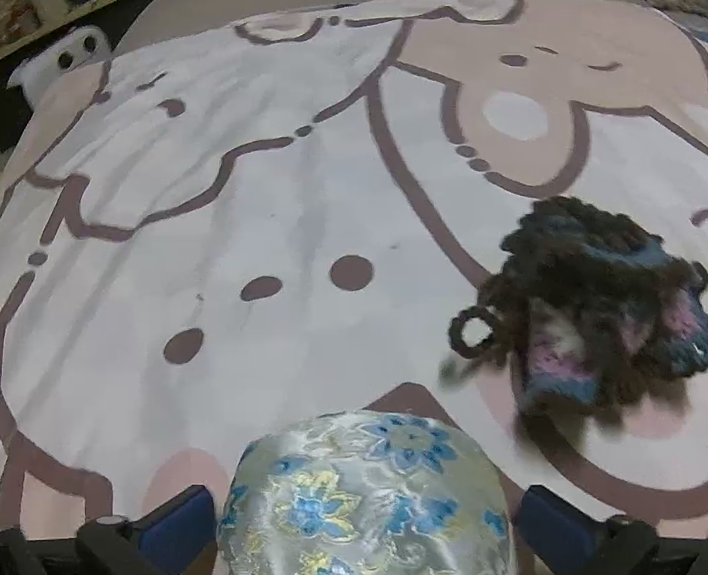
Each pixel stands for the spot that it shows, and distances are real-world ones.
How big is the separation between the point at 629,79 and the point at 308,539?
411 mm

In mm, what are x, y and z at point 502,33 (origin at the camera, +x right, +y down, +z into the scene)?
(133, -243, 410)

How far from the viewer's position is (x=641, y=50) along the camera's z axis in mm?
379

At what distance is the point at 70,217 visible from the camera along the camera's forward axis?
0.29 metres

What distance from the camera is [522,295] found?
0.585ft

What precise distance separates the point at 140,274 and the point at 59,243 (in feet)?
0.26

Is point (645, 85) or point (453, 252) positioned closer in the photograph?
point (453, 252)

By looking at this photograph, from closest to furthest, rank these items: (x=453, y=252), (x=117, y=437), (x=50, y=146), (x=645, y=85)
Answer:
(x=117, y=437) < (x=453, y=252) < (x=645, y=85) < (x=50, y=146)

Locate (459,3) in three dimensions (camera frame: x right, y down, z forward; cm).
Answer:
(10.6, -30.5, 46.0)

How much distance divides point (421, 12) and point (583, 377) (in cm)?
43.7

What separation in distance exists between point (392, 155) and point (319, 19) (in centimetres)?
27.3

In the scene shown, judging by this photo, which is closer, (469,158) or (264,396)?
(264,396)

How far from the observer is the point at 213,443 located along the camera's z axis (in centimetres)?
17.4

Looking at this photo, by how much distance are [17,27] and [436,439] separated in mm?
1237

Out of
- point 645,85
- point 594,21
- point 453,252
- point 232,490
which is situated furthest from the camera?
point 594,21

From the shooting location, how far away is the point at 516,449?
16.1 centimetres

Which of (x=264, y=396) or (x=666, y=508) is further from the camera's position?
(x=264, y=396)

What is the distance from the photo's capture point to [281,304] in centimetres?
22.1

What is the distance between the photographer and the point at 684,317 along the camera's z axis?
153mm

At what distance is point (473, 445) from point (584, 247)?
7.2cm

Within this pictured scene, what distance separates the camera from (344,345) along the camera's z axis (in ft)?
0.66

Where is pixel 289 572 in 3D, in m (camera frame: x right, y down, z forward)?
(-0.016, 0.068, 0.105)

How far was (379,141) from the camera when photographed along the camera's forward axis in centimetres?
29.9
